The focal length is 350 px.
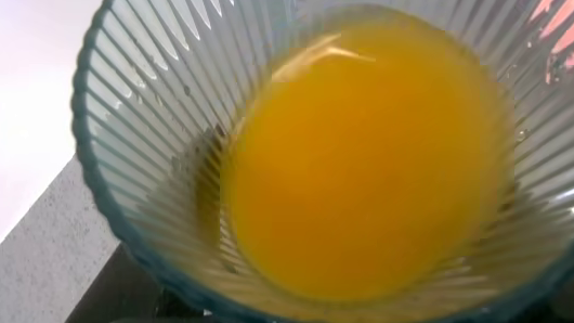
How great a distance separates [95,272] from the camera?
0.386m

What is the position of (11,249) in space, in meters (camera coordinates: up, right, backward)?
(-0.122, -0.381, -0.496)

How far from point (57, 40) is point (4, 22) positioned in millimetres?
37

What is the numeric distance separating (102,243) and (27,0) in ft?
0.792

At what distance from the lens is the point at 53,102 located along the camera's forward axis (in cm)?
37.0

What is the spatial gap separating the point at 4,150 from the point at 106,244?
156 mm

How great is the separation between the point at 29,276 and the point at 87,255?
0.422ft

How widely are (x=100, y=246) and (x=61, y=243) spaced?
0.266 feet

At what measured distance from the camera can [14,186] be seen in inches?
17.52

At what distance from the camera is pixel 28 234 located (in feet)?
1.563

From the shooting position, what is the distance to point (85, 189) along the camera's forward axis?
1.378 feet

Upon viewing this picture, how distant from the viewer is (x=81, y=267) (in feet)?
1.318

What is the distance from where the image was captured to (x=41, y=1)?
0.957 feet

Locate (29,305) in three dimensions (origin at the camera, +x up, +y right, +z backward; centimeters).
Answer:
(-17.9, -32.1, -44.9)

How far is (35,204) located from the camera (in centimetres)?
47.9

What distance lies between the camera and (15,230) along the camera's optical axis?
497 millimetres

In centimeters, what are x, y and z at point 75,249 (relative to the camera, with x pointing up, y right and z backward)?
(-10.2, -24.5, -41.3)
